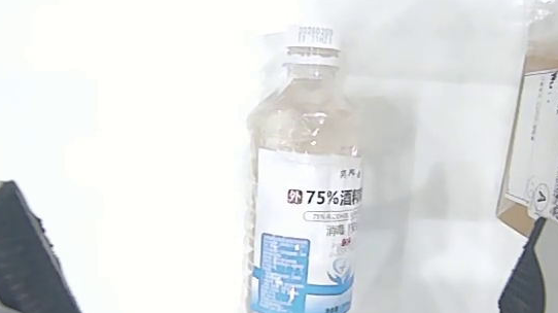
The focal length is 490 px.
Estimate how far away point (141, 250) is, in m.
0.323
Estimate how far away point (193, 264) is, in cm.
32.5
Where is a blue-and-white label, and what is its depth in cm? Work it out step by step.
Position in the image: (306, 211)
Opposite edges: (255, 234), (353, 240)
Apparent size = sqrt((353 - 255)^2 + (240 - 234)^2) = 98 px
Actual size: about 5.2 cm
Depth = focal length * actual size / apparent size = 490 * 5.2 / 98 = 26.0 cm
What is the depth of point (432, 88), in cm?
29.8
